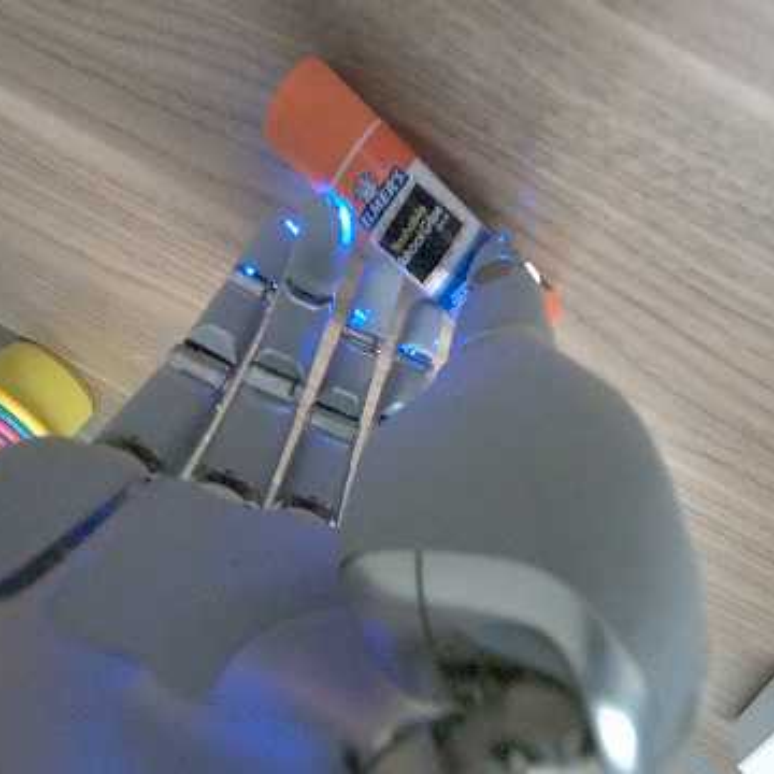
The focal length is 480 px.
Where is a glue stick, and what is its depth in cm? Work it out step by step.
Pixel: (327, 132)
Opposite edges: (355, 212), (414, 153)
Apparent size = sqrt((414 - 355)**2 + (212 - 153)**2) = 83 px
Physical size ~ 2.3 cm
Distance = focal length * physical size / apparent size = 480 * 2.3 / 83 = 13.3 cm
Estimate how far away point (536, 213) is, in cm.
14.9
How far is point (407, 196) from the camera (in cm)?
13.3
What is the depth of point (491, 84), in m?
0.13
